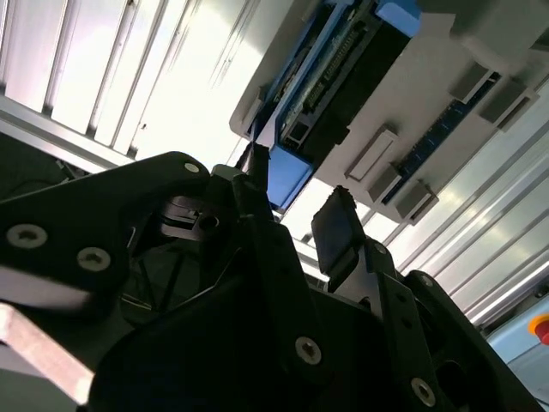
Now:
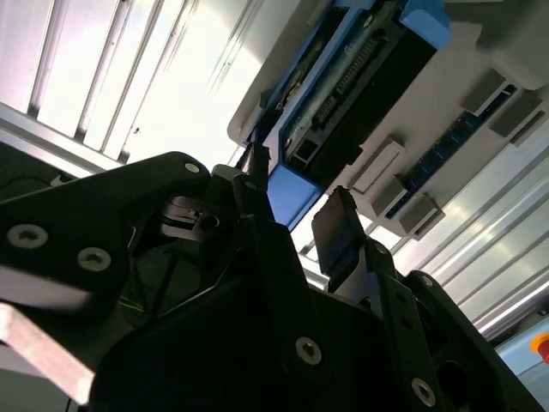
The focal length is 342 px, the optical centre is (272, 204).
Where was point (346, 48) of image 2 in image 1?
[333, 40]
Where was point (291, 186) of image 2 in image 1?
[286, 165]
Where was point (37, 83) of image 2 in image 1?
[50, 84]
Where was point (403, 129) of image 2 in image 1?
[396, 117]
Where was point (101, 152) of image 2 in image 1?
[111, 147]
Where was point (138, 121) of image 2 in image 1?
[145, 117]
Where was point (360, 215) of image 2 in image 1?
[358, 206]
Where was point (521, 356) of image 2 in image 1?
[519, 338]
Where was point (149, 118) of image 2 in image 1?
[155, 115]
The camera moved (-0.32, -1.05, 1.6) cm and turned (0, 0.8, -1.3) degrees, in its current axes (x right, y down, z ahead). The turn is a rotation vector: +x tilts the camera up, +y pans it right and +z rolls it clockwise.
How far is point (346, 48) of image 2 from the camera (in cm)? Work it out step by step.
In image 1: (333, 40)
Lens distortion: small
With the camera's turn undone = (333, 40) rotated by (0, -0.8, 1.3) degrees = (332, 42)
Disparity in x = 332 − 346 = -14 px
Pixels from centre = 332 − 272 = 60 px
Depth = (focal length × move right − pixels from centre × move ahead) / disparity = (342 × (-0.32) − 60 × 1.6) / (-14) = (-109.44 − 96) / (-14) = -205.44 / (-14) = 14.7 cm
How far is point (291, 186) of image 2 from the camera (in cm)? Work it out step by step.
In image 1: (286, 165)
Lens distortion: small
With the camera's turn undone = (286, 165) rotated by (0, -0.8, 1.3) degrees = (282, 165)
Disparity in y = 165 − 186 = -21 px
Pixels from centre = 165 − 204 = -39 px
Depth = (focal length × move down − pixels from centre × move ahead) / disparity = (342 × (-1.05) − (-39) × 1.6) / (-21) = (-359.1 − (-62.4)) / (-21) = -296.7 / (-21) = 14.1 cm
